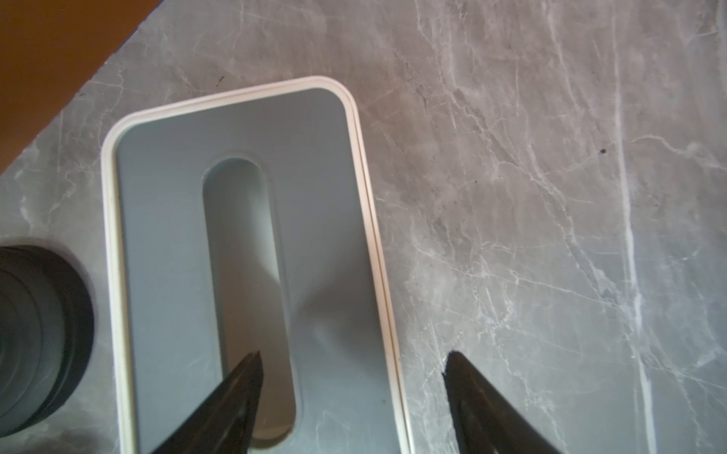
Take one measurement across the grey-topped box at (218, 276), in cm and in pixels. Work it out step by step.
True span ~ 12.3 cm
Edge pixels: (109, 286), (384, 263)
Apparent span = sqrt((384 - 109)**2 + (286 - 263)**2) = 276 px
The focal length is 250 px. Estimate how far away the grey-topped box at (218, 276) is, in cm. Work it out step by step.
Depth = focal length * true span / apparent span = 250 * 12.3 / 276 = 11.1 cm
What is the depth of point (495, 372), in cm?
16.1
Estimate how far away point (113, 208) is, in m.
0.12
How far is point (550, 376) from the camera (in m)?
0.16
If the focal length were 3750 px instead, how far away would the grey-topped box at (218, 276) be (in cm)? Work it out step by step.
Depth = focal length * true span / apparent span = 3750 * 12.3 / 276 = 167.1 cm
